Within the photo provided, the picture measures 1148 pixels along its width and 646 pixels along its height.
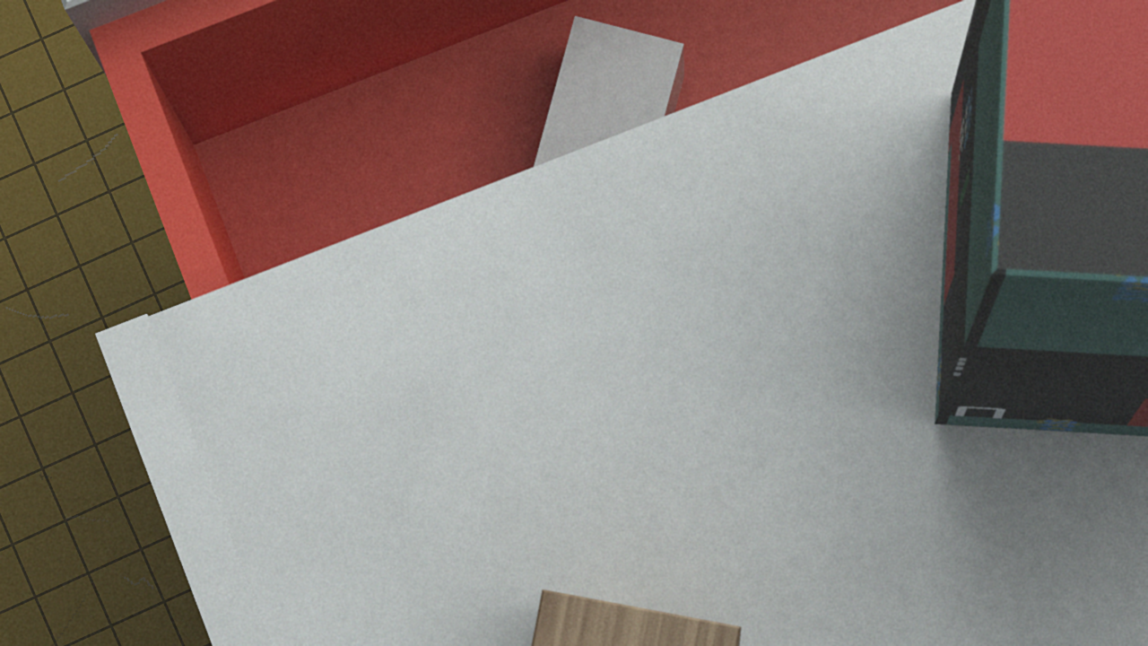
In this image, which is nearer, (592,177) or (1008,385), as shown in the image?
(1008,385)

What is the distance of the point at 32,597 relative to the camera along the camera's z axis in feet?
4.630

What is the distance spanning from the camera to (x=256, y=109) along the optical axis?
99.6 cm

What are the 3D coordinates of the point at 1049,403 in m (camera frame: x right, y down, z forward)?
(0.086, 0.014, 0.822)

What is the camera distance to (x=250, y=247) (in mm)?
1002

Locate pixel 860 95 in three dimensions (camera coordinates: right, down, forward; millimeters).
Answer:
(55, -43, 870)

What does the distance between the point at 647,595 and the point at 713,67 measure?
185mm

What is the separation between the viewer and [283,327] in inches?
34.10

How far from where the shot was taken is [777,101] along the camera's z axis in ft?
2.855

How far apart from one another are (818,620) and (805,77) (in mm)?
104

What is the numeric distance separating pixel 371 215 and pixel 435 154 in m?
0.019

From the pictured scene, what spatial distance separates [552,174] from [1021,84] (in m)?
0.191

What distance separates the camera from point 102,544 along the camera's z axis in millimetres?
1413

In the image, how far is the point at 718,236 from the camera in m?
0.866

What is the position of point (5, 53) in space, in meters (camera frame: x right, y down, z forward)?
(-0.179, -0.085, 1.438)

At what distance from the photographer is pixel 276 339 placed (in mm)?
866

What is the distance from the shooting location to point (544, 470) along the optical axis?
0.860m

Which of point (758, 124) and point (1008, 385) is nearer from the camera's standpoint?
point (1008, 385)

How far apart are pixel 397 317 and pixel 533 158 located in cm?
14.4

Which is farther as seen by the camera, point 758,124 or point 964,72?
point 758,124

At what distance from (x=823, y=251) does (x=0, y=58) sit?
0.620 m
